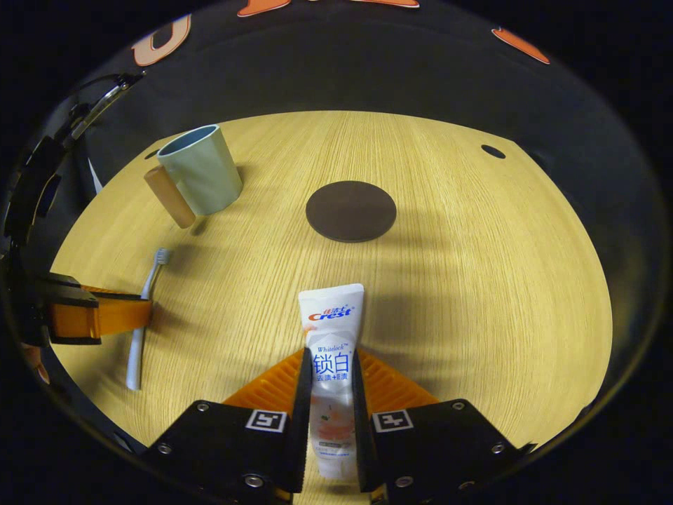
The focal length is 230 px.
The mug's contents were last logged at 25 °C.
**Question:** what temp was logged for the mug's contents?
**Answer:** 25 °C

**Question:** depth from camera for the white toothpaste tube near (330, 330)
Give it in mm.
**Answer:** 139mm

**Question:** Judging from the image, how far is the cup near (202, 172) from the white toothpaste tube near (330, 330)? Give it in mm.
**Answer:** 196mm

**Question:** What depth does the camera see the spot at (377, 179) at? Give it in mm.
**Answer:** 235mm

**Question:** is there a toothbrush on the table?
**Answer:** Yes, there's a toothbrush on the left side of the table.

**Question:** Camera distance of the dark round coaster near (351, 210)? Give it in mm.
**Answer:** 205mm

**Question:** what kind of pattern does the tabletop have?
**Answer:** light wood grain

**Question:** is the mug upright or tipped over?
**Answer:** The mug is standing upright.

